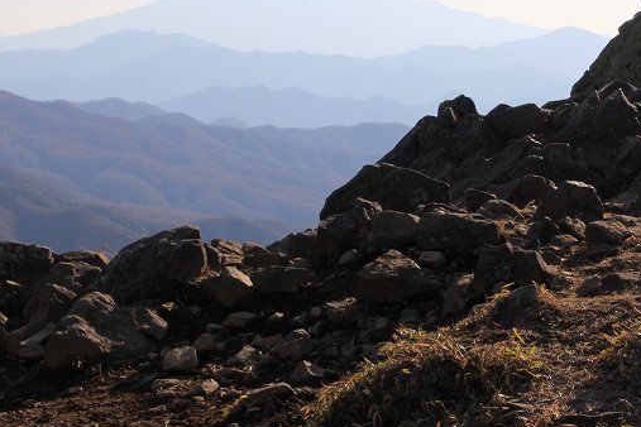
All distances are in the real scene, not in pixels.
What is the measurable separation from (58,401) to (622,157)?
10.6 m

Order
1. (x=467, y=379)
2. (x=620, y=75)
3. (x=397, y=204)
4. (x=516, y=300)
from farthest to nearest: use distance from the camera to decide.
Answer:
1. (x=620, y=75)
2. (x=397, y=204)
3. (x=516, y=300)
4. (x=467, y=379)

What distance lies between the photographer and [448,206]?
12.6 meters

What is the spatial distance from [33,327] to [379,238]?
4.34m

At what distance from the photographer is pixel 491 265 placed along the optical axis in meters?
10.2

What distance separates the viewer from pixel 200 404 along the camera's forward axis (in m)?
9.25

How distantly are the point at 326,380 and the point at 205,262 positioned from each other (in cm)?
336

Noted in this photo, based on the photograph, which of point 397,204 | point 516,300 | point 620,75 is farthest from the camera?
point 620,75

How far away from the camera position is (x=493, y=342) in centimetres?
865

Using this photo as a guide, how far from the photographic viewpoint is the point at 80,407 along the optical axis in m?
9.39

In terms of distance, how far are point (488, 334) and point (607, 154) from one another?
8744mm

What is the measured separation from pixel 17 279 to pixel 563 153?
30.7ft

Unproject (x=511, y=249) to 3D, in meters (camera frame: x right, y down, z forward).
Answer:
(2.15, 0.41, 10.47)

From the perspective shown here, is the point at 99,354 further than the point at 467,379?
Yes

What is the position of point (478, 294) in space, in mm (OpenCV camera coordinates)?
(1716, 885, 10123)

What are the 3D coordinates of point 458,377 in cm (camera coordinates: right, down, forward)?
(115, 136, 778)

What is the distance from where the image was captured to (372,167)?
15.3 meters

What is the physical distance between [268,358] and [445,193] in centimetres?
532

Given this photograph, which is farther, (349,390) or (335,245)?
(335,245)

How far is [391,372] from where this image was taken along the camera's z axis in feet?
26.9

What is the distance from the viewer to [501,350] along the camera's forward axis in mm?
7975

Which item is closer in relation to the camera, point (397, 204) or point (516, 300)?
point (516, 300)

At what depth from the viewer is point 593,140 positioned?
55.5ft
